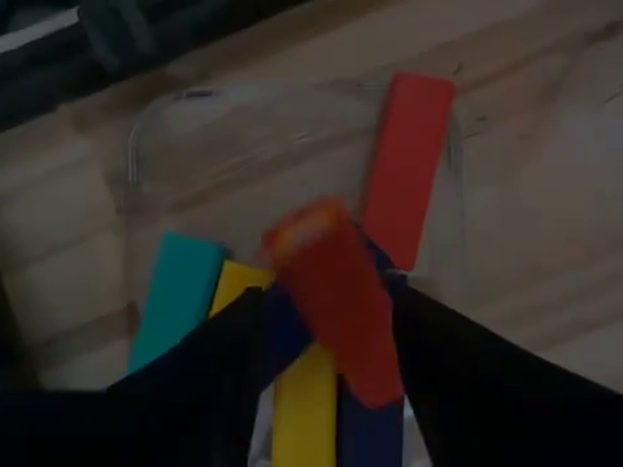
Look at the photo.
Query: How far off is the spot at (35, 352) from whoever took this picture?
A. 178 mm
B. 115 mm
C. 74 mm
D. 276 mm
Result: A. 178 mm
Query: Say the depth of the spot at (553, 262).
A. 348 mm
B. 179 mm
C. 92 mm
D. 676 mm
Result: B. 179 mm
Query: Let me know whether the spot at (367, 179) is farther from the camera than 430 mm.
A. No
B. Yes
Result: A. No
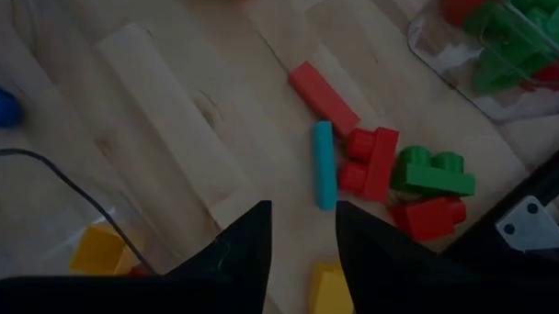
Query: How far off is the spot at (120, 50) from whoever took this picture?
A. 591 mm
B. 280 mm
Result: B. 280 mm
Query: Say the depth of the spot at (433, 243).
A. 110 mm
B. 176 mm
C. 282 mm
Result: C. 282 mm
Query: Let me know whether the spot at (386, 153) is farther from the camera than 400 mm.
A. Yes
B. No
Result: B. No
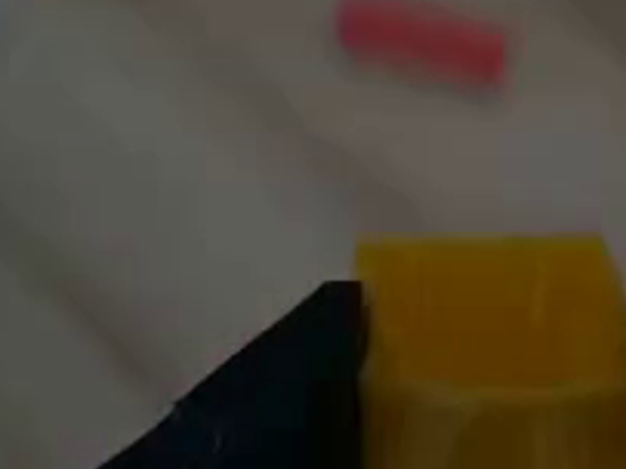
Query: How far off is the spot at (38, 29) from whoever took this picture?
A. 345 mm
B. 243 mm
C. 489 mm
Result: C. 489 mm
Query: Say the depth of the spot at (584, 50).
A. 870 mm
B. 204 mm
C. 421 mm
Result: C. 421 mm
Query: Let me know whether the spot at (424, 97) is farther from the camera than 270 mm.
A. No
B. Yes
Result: B. Yes
